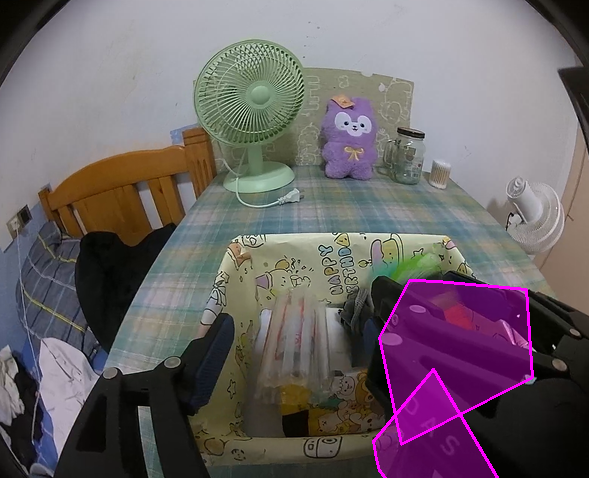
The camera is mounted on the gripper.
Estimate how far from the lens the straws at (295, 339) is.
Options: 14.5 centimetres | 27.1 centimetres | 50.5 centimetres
14.5 centimetres
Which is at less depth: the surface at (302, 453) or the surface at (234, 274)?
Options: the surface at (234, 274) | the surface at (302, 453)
the surface at (302, 453)
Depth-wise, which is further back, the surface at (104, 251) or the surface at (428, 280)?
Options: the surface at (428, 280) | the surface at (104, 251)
the surface at (104, 251)
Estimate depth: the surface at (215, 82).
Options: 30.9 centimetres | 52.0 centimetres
30.9 centimetres
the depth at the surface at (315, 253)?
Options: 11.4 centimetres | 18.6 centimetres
18.6 centimetres
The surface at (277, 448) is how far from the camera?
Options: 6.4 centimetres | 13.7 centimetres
6.4 centimetres
